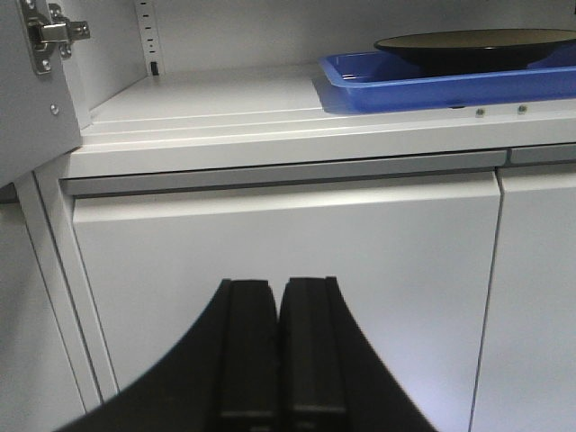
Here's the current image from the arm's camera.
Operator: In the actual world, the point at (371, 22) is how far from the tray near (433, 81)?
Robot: Somewhere around 46.0 centimeters.
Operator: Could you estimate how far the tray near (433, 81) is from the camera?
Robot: Its depth is about 42.9 centimeters.
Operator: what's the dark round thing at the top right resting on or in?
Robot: It's resting in a blue tray on the white surface.
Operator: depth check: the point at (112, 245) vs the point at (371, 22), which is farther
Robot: That would be the point at (371, 22).
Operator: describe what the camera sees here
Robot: Black gripper fingers in front of a white and grey cabinet with a blue tray holding a dark, round, flat-rimmed object at the upper right.
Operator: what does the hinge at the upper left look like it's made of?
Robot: It looks like metal.
